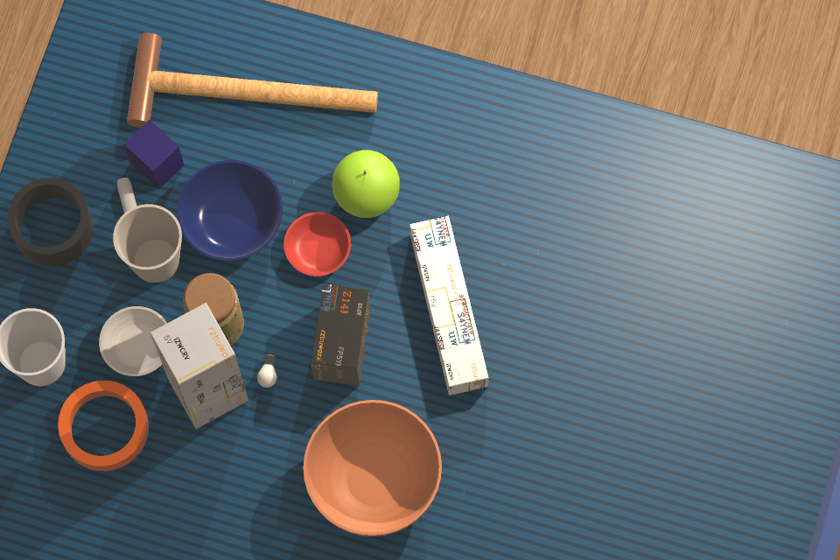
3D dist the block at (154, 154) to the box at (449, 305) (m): 0.38
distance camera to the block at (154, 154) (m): 3.08
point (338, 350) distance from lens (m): 3.00
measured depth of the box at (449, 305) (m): 3.05
